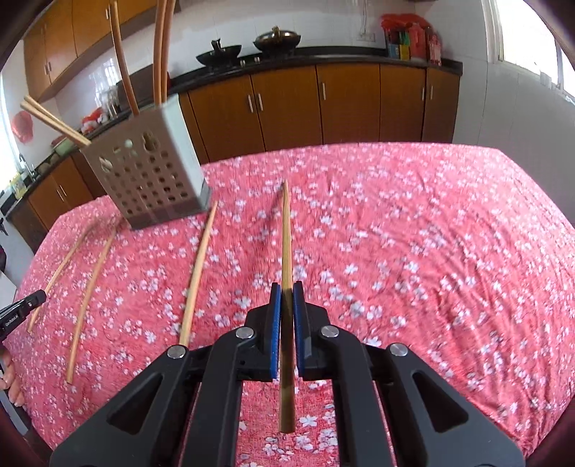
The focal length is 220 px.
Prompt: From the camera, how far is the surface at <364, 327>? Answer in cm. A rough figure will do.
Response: Roughly 14 cm

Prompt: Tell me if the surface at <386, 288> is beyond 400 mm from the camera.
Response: No

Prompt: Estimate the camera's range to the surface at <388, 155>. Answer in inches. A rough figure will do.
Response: Roughly 13 in

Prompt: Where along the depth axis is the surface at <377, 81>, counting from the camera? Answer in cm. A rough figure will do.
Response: Roughly 107 cm

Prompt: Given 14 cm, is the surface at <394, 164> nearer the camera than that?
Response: No

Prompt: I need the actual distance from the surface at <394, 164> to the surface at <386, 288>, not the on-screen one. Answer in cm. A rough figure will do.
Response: Roughly 22 cm

